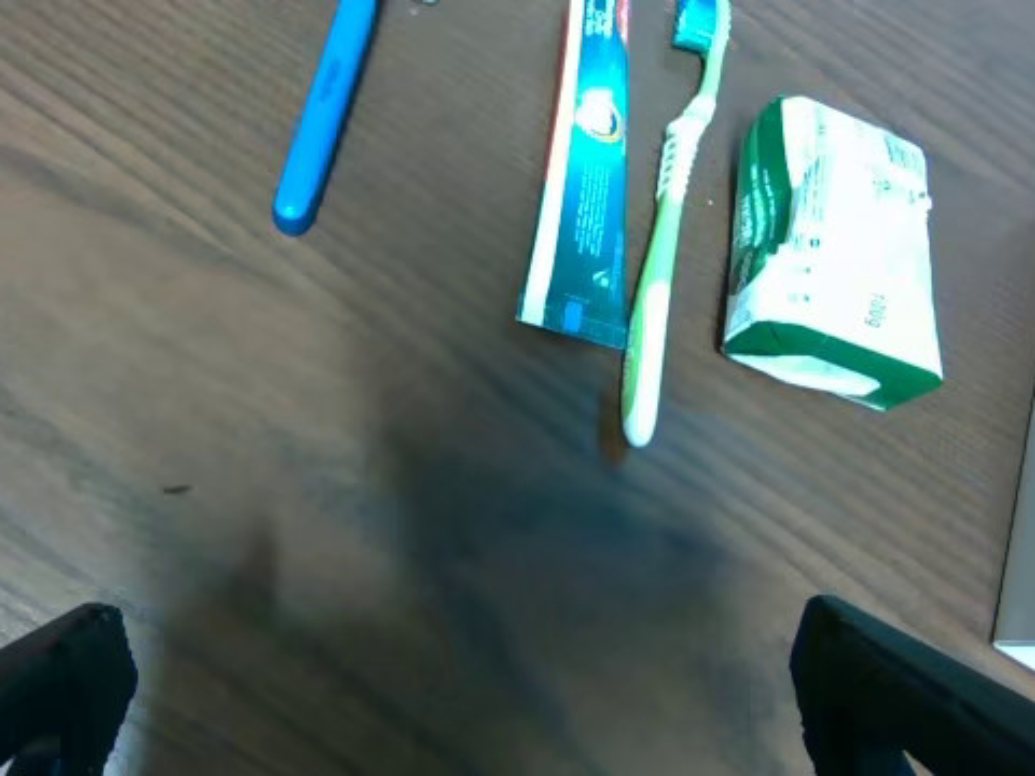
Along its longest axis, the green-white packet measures eighty-five millimetres.
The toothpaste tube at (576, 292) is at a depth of one hundred ninety-nine millimetres.
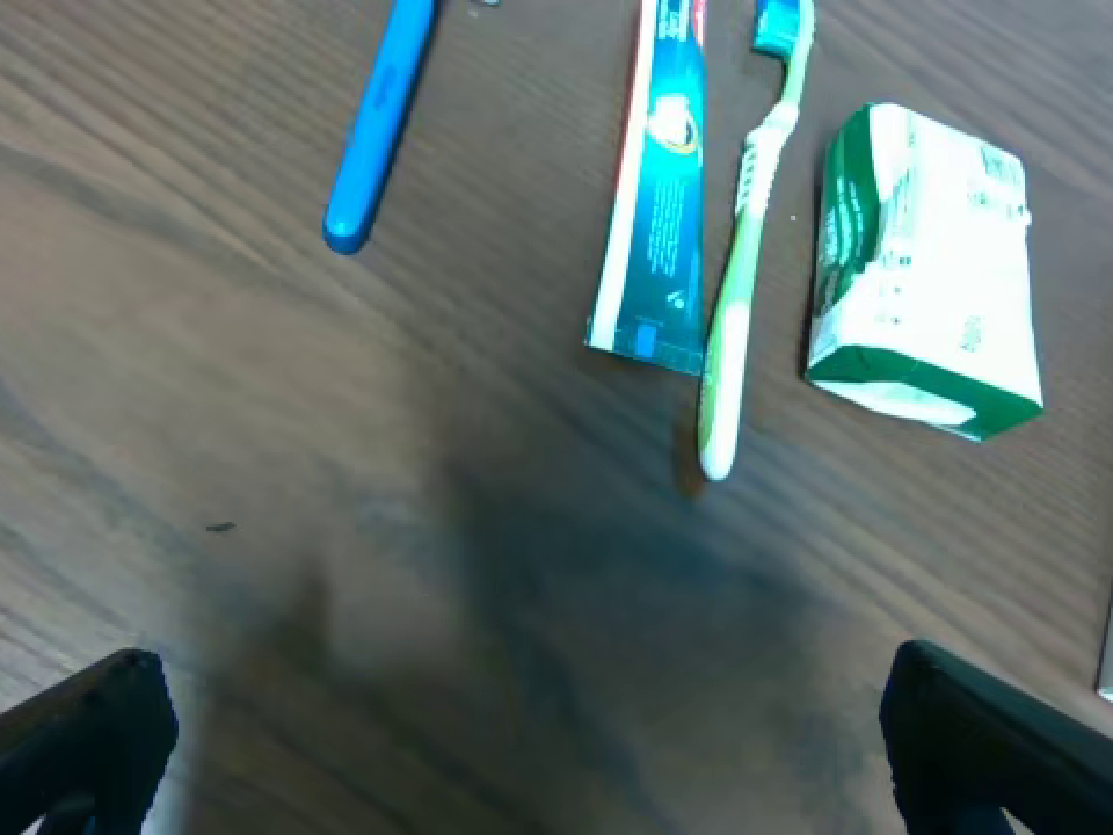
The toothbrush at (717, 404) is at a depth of one hundred ninety-two millimetres.
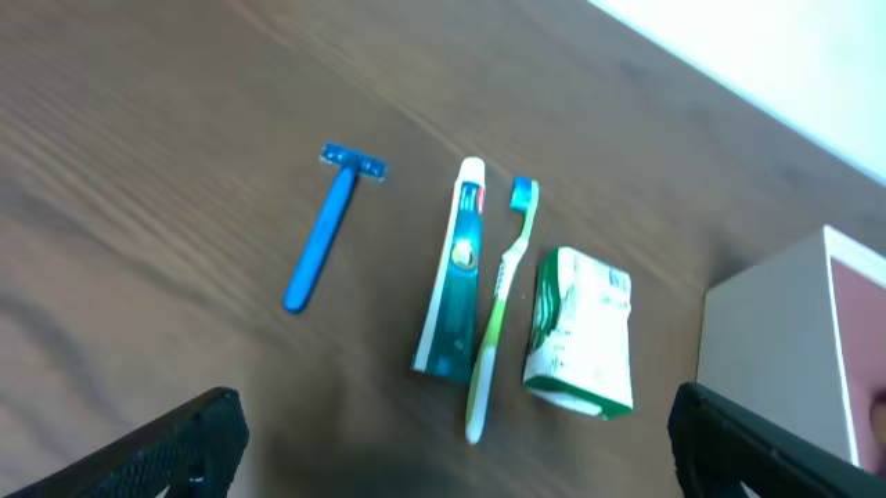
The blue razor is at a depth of two hundred eighty-five millimetres.
